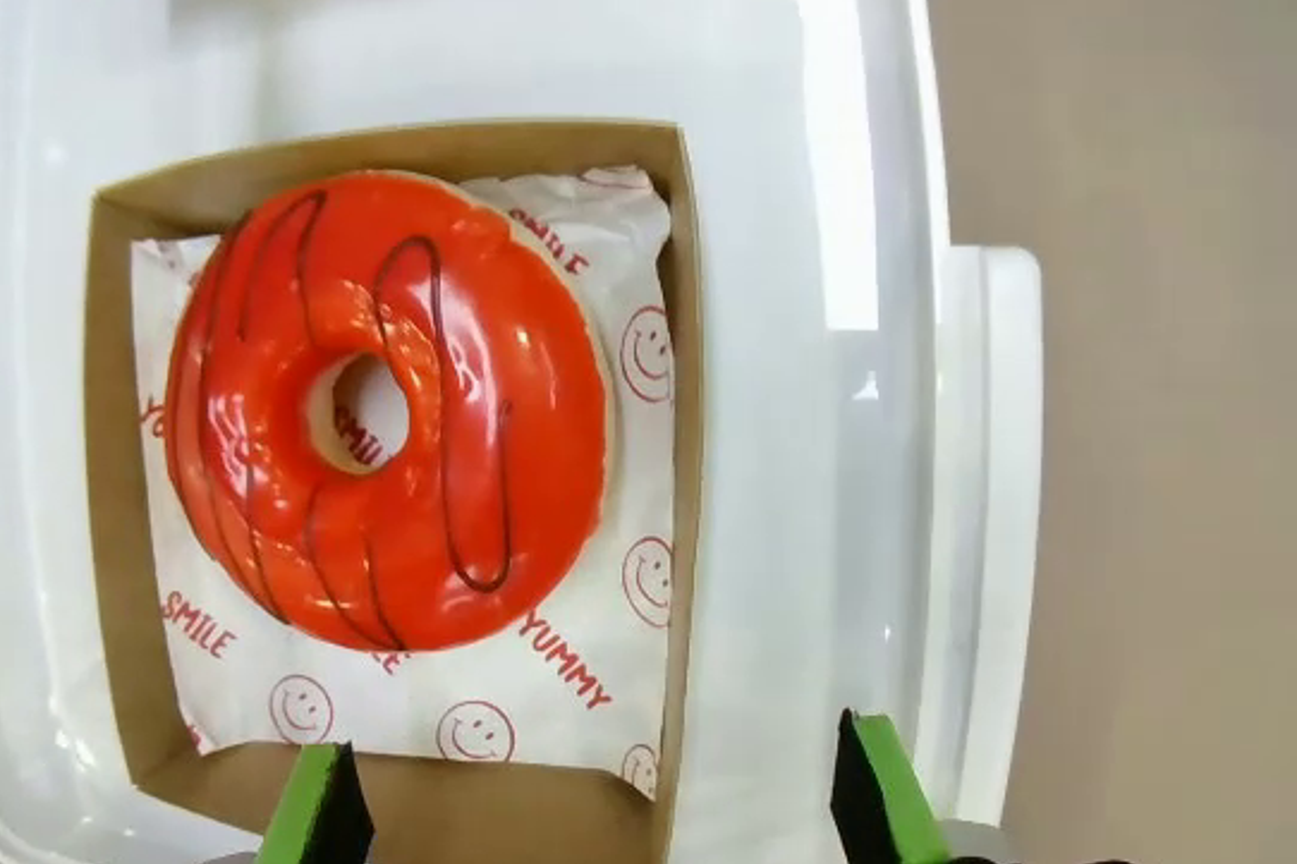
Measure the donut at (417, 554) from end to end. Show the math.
Physical span ≈ 8.8 cm
Edges: (388, 173), (388, 649)
Apparent span = 649 − 173 = 476 px
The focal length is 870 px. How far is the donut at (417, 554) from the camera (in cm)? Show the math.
Depth = focal length × physical span / apparent span = 870 × 8.8 / 476 = 16.1 cm
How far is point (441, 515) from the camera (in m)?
0.148
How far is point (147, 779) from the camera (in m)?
0.191
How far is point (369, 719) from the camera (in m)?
0.199
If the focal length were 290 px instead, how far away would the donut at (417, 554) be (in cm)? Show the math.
Depth = focal length × physical span / apparent span = 290 × 8.8 / 476 = 5.4 cm
